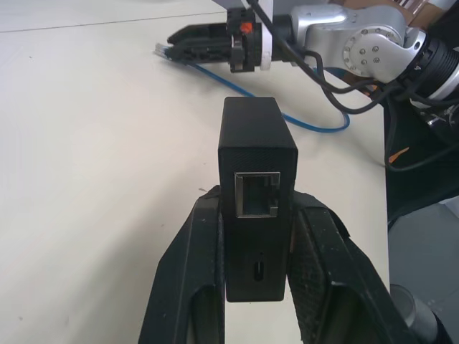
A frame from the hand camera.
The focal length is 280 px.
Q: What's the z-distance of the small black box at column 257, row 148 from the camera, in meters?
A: 0.07
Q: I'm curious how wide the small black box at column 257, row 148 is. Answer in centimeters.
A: 2
